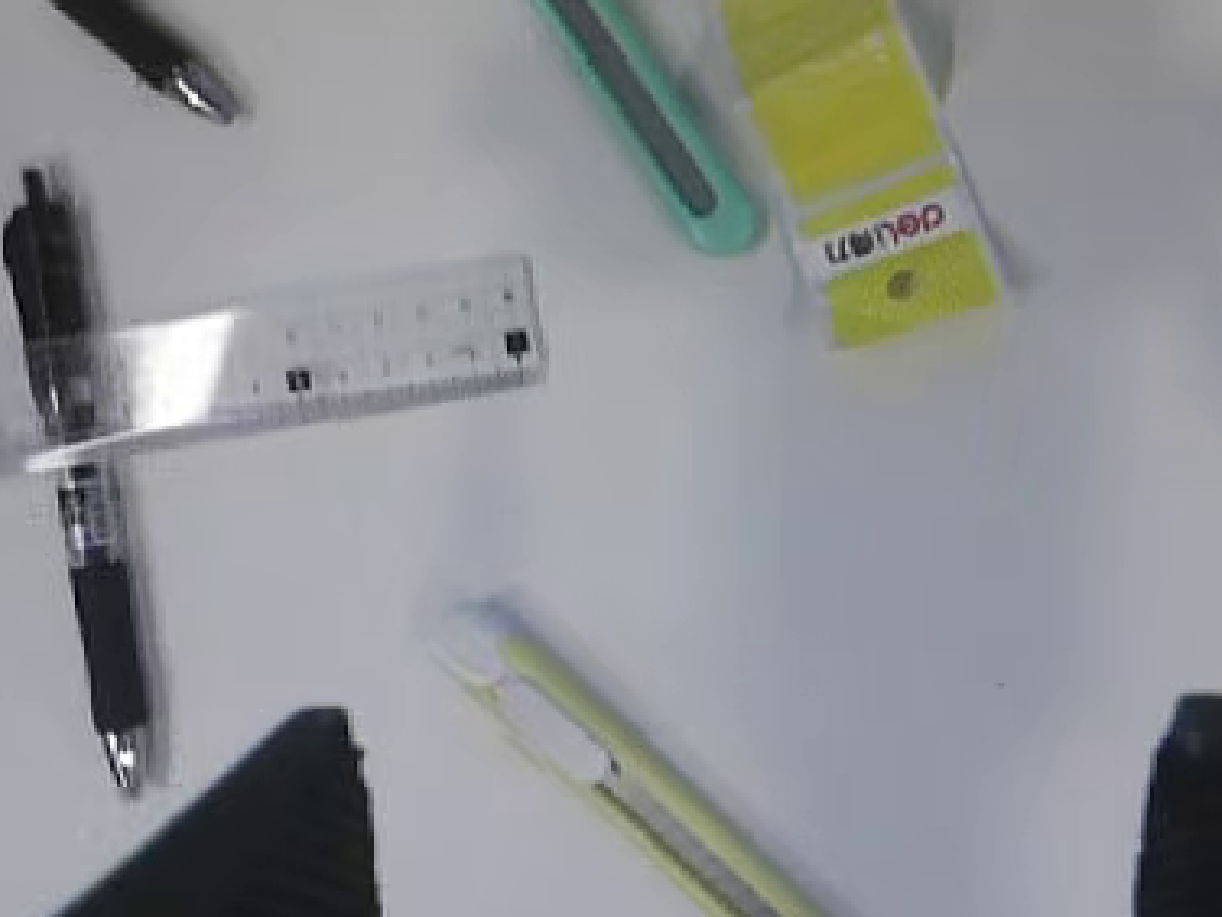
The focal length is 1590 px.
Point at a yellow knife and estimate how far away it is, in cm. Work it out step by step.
Pixel: (674, 830)
Endpoints: (654, 856), (708, 800)
Apparent span = sqrt((708 - 654)**2 + (856 - 800)**2) = 78 px
Real span ~ 1.6 cm
Distance from the camera = focal length * real span / apparent span = 1590 * 1.6 / 78 = 32.6 cm
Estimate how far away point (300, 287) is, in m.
0.36
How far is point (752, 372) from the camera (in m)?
0.34
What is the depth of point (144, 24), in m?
0.36
